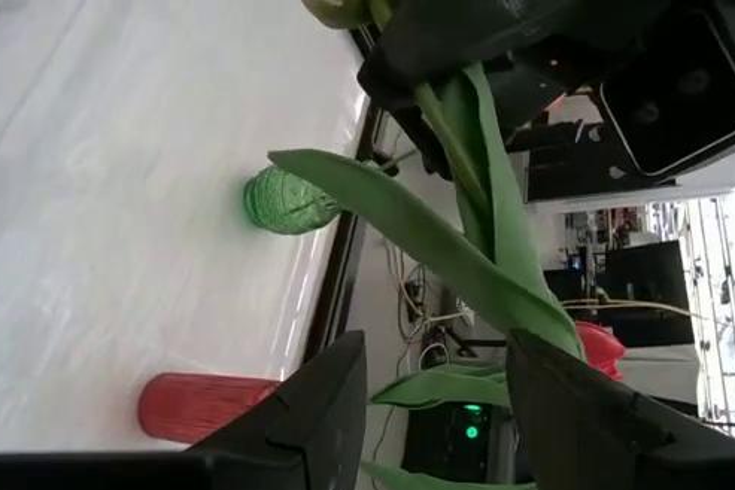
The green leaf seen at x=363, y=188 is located 47 millimeters from the end effector's fingertips.
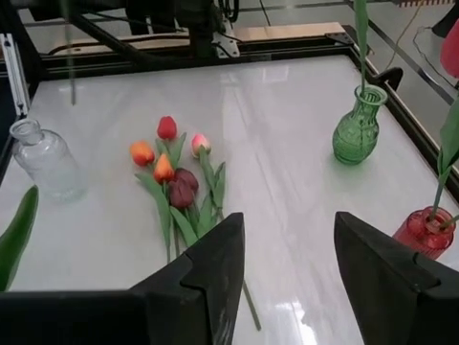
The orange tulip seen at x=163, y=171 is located 410 millimeters from the end effector's fingertips.
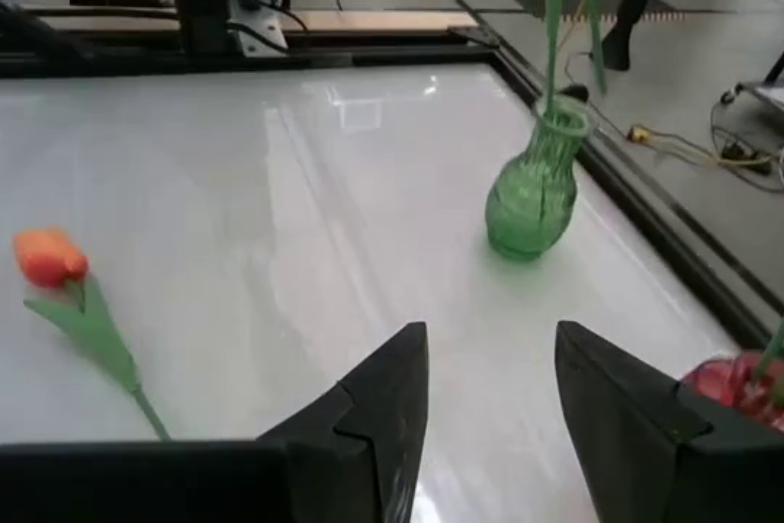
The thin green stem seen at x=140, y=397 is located 279 millimeters from the end effector's fingertips.
